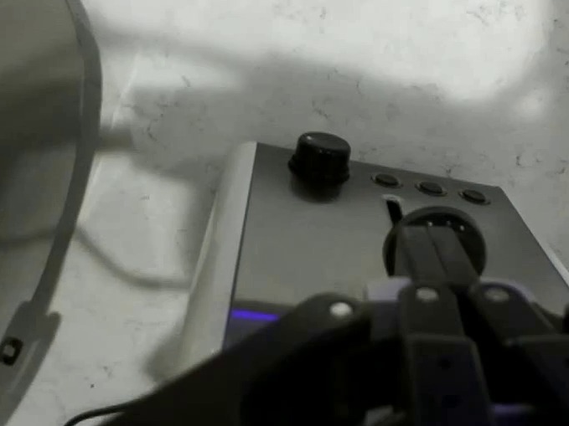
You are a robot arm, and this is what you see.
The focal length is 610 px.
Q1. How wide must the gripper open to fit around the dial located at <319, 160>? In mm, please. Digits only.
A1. 26

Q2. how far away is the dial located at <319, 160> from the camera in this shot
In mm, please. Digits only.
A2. 279

